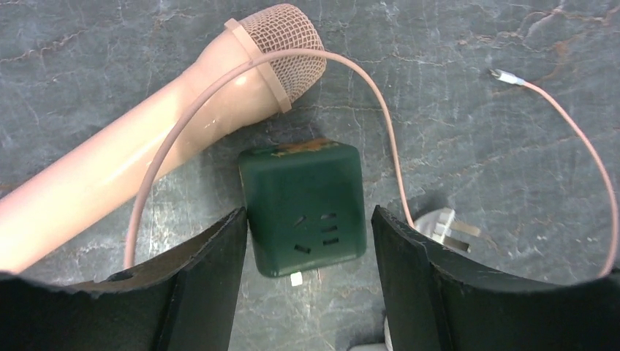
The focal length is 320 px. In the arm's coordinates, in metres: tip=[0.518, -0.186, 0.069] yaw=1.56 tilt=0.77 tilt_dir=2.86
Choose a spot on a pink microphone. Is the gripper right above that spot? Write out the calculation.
Pink microphone: at (89, 183)
Going straight down, the gripper lands at: (310, 215)
Error right in the picture: about -0.098 m
Error up in the picture: about 0.017 m
Picture right, in the arm's axes = (cos(yaw), sin(yaw)) = (cos(1.56), sin(1.56)) = (0.011, 1.000)
Picture up, in the arm's axes = (-sin(yaw), cos(yaw)) = (-1.000, 0.011)
Move = error right * picture right + error up * picture up = -0.098 * (0.011, 1.000) + 0.017 * (-1.000, 0.011) = (-0.018, -0.098) m
Goal = tip + move = (0.518, -0.186) + (-0.018, -0.098) = (0.500, -0.284) m
Distance to move = sqrt((-0.018)^2 + (-0.098)^2) = 0.100 m
Lined up (within 0.02 m)? 0.100 >= 0.02, so no
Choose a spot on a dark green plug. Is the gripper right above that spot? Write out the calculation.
Dark green plug: at (300, 177)
Going straight down, the gripper lands at: (310, 215)
Error right in the picture: about -0.006 m
Error up in the picture: about 0.019 m
Picture right, in the arm's axes = (cos(yaw), sin(yaw)) = (cos(1.56), sin(1.56)) = (0.011, 1.000)
Picture up, in the arm's axes = (-sin(yaw), cos(yaw)) = (-1.000, 0.011)
Move = error right * picture right + error up * picture up = -0.006 * (0.011, 1.000) + 0.019 * (-1.000, 0.011) = (-0.019, -0.006) m
Goal = tip + move = (0.518, -0.186) + (-0.019, -0.006) = (0.499, -0.192) m
Distance to move = sqrt((-0.019)^2 + (-0.006)^2) = 0.01992 m
Lined up (within 0.02 m)? 0.01992 < 0.02, so yes
